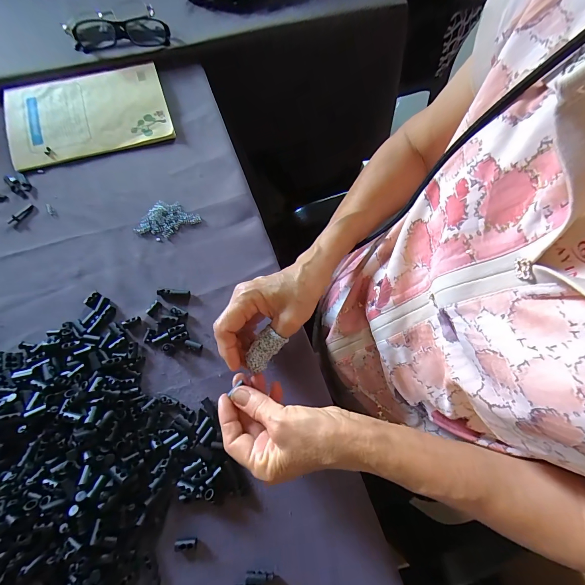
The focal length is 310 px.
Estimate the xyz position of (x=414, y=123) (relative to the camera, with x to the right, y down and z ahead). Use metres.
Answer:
(0.134, -0.188, 0.343)

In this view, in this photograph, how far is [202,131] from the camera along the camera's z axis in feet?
1.46

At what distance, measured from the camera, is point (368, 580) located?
0.27 meters

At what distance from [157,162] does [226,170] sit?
92 millimetres

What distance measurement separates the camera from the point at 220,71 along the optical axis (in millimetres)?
541

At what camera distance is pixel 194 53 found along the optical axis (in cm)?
48.7

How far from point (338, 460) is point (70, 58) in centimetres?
64.6

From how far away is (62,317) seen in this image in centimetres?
33.5

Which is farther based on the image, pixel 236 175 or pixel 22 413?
pixel 236 175

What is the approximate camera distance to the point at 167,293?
348mm

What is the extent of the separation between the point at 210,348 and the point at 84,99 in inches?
15.86

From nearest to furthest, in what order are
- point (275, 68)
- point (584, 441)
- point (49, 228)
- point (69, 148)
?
point (584, 441) < point (49, 228) < point (69, 148) < point (275, 68)

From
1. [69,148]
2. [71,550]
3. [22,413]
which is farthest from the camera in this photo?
[69,148]

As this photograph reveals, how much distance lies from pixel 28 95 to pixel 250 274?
0.41 metres

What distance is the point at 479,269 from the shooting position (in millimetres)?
198

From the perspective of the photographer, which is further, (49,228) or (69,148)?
(69,148)

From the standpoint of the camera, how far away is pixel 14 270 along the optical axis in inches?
13.95

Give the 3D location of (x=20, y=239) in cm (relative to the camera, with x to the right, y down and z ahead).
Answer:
(-32.9, -6.5, 36.9)

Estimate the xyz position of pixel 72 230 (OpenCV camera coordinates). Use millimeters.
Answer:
(-272, -76, 377)

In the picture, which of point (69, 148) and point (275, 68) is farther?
point (275, 68)

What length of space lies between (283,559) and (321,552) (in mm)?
34

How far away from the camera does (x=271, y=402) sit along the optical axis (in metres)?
0.26

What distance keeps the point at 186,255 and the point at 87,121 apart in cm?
25.2
